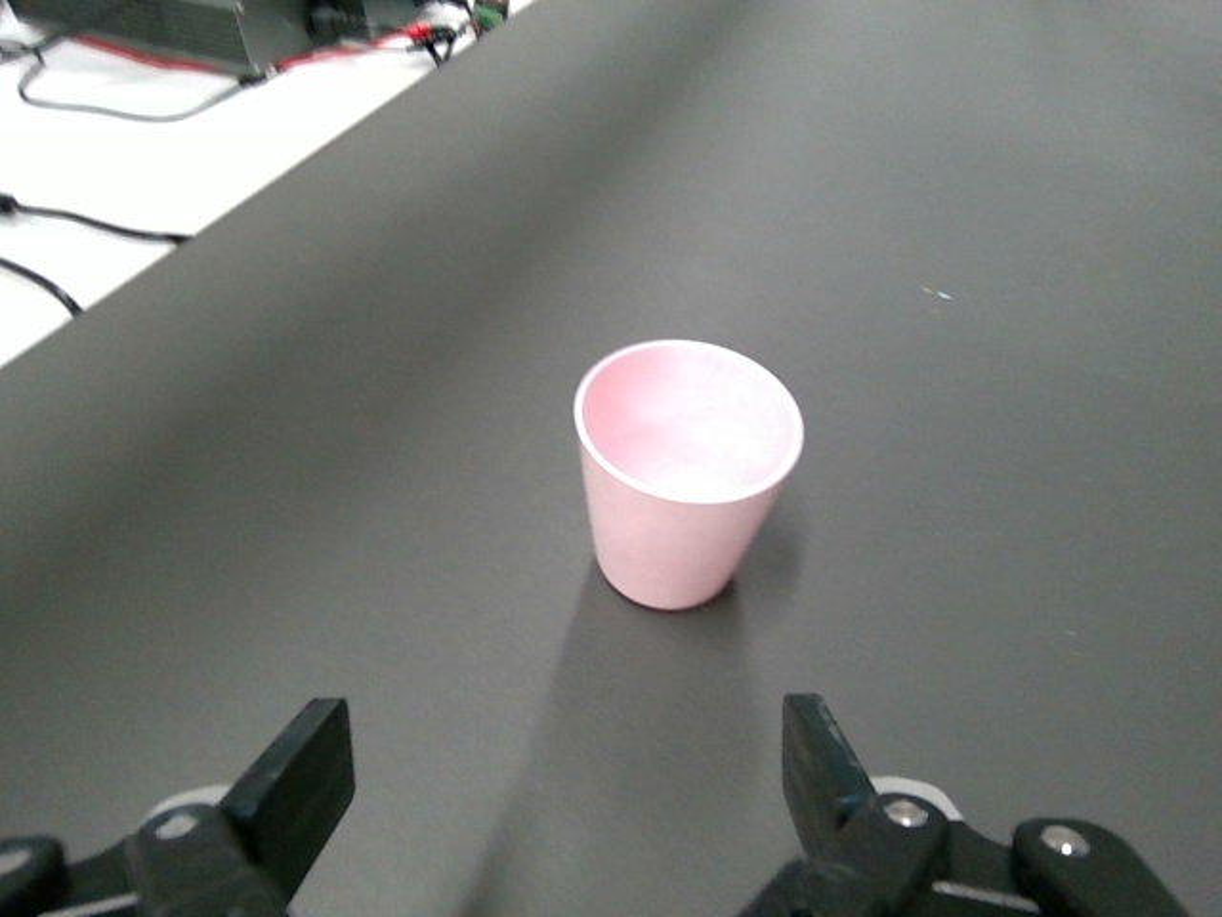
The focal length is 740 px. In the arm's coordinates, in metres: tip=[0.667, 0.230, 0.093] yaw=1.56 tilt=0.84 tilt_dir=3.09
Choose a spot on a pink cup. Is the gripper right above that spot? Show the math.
Pink cup: at (690, 430)
Where the gripper would land: (576, 859)
Offset right in the image ≈ 0.041 m
Offset up in the image ≈ 0.138 m
Image right, in the arm's axes = (cos(yaw), sin(yaw)) = (cos(1.56), sin(1.56)) = (0.011, 1.000)
Image up, in the arm's axes = (-sin(yaw), cos(yaw)) = (-1.000, 0.011)
Move = offset right × image right + offset up × image up = 0.041 × (0.011, 1.000) + 0.138 × (-1.000, 0.011) = (-0.138, 0.043) m
New position = tip + move = (0.667, 0.230) + (-0.138, 0.043) = (0.529, 0.273) m
Distance to move = √((-0.138)² + 0.043²) = 0.145 m
Lined up (within 0.02 m)? 0.145 ≥ 0.02, so no
